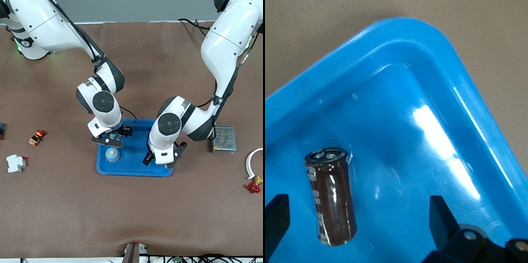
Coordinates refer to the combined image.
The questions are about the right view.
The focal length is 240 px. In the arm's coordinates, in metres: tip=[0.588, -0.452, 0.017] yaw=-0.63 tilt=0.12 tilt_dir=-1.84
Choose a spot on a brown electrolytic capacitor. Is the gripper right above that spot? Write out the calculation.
Brown electrolytic capacitor: pixel (330, 197)
Going straight down, the gripper lands at: (360, 193)
Error right in the picture ≈ -0.019 m
Error up in the picture ≈ 0.014 m
Picture right, in the arm's axes = (cos(yaw), sin(yaw)) = (cos(-0.63), sin(-0.63)) = (0.808, -0.589)
Picture up, in the arm's axes = (-sin(yaw), cos(yaw)) = (0.589, 0.808)
Move = error right × picture right + error up × picture up = -0.019 × (0.808, -0.589) + 0.014 × (0.589, 0.808) = (-0.007, 0.023) m
Target = tip + move = (0.588, -0.452) + (-0.007, 0.023) = (0.581, -0.429) m
Distance to move = √((-0.007)² + 0.023²) = 0.024 m
Lined up (within 0.02 m)? 0.024 ≥ 0.02, so no
